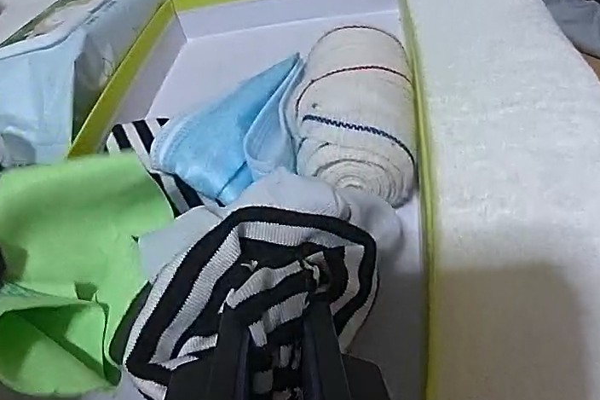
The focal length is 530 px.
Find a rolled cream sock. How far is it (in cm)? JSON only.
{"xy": [363, 110], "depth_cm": 17.4}
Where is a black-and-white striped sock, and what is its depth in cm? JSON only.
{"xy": [265, 272], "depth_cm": 12.2}
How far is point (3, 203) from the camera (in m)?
0.142
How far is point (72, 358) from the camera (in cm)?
15.0
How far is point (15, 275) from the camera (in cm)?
14.6
